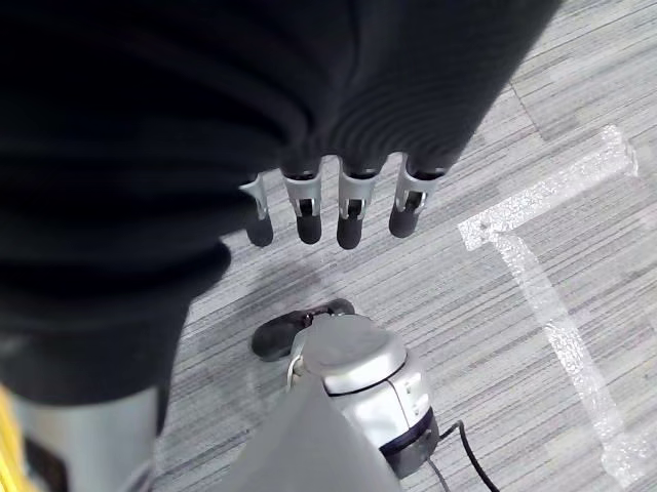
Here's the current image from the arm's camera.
Q1. The spot at <465, 268> vs the spot at <337, 422>, which is nearer the lens?
A1. the spot at <337, 422>

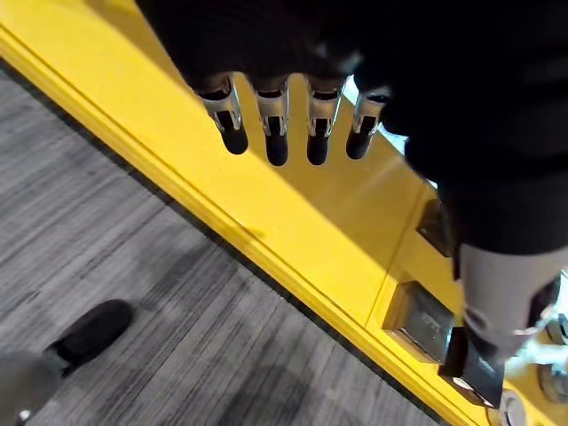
Q2. The spot at <119, 177> vs the spot at <283, 101>, which is nearer the lens?
A2. the spot at <283, 101>

